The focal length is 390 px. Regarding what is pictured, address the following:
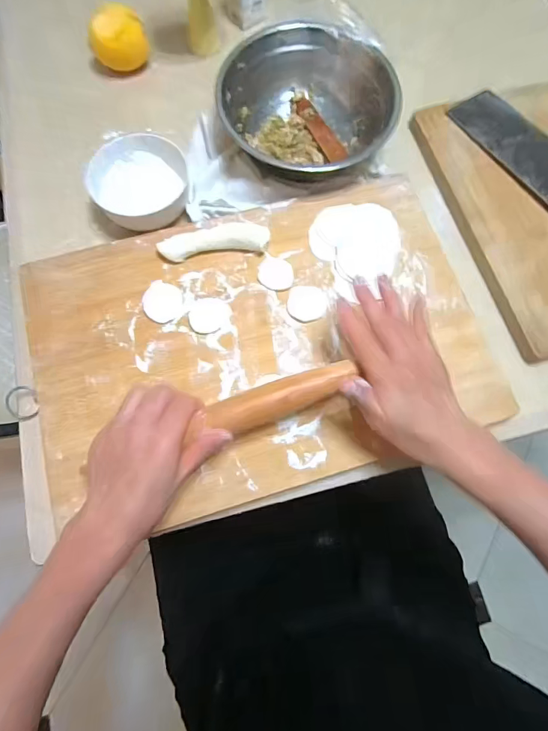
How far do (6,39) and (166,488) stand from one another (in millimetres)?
685

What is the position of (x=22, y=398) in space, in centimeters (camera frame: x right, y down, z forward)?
(-26.3, 3.4, 41.0)

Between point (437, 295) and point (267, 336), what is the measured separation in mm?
196

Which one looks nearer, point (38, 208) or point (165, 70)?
point (38, 208)

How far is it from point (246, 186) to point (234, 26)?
27.9 centimetres

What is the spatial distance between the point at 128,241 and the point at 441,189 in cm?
38.8

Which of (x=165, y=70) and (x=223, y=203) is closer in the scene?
(x=223, y=203)

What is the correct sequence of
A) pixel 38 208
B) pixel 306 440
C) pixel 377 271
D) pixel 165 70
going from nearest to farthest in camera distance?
pixel 306 440
pixel 377 271
pixel 38 208
pixel 165 70

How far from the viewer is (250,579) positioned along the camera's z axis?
466 millimetres

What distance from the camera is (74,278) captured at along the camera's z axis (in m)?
0.416

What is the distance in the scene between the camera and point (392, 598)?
43.1 centimetres

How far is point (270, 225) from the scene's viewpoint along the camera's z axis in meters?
0.447

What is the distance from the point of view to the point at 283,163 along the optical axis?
45.7 cm

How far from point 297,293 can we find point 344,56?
29.9 cm

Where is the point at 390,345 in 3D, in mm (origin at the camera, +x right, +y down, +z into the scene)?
(100, -17, 338)

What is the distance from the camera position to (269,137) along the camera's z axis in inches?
19.28

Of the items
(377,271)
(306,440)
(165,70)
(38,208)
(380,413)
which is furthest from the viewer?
(165,70)

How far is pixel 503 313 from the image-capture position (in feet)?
1.451

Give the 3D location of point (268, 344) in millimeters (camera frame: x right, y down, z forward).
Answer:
(-5, -22, 412)

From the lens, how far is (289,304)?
425 millimetres

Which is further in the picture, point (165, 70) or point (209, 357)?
point (165, 70)

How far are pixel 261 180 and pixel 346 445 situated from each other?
0.329 metres

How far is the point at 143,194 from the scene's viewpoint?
1.456ft
